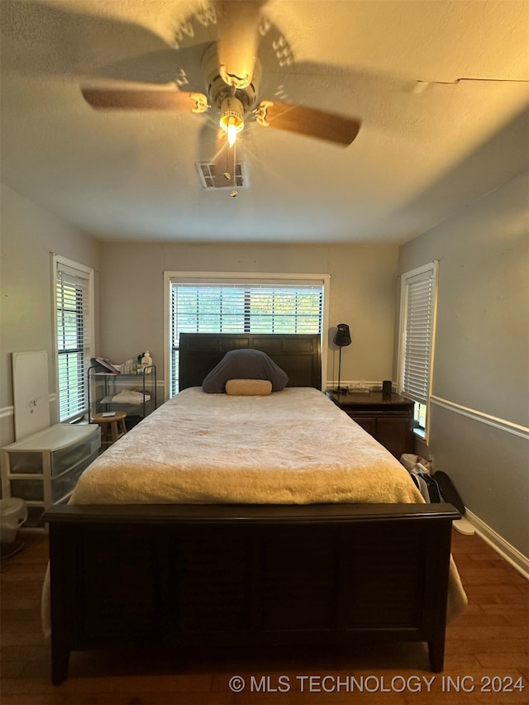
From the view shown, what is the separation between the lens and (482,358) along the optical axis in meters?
2.41

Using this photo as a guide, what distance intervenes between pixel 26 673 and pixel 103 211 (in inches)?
123

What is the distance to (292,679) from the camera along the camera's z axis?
4.41ft

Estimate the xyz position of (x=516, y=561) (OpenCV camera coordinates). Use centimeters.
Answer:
(166, 138, 205)

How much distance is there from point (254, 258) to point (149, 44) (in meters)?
2.71

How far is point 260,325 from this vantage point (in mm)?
4012

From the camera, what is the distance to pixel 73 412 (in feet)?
11.0

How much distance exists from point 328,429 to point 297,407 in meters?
0.62

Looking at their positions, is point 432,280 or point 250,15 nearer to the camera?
point 250,15

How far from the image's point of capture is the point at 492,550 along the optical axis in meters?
2.21

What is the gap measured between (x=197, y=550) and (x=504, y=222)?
2814 mm

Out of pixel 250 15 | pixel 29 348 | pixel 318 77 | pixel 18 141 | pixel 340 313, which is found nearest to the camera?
pixel 250 15

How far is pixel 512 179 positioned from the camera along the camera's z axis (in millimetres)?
2133

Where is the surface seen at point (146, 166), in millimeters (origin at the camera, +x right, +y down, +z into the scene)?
(-783, -1236, 2064)

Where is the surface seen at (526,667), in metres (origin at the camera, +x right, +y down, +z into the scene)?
(1.21, 1.45, 1.43)

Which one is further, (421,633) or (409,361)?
(409,361)

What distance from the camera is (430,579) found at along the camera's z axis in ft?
4.42

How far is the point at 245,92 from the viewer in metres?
1.26

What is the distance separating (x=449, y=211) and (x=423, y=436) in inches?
86.8

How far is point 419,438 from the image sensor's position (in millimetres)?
3342

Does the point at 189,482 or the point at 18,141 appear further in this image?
the point at 18,141

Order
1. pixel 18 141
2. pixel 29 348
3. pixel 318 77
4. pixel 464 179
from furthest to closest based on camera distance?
pixel 29 348, pixel 464 179, pixel 18 141, pixel 318 77

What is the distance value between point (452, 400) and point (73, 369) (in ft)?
12.4
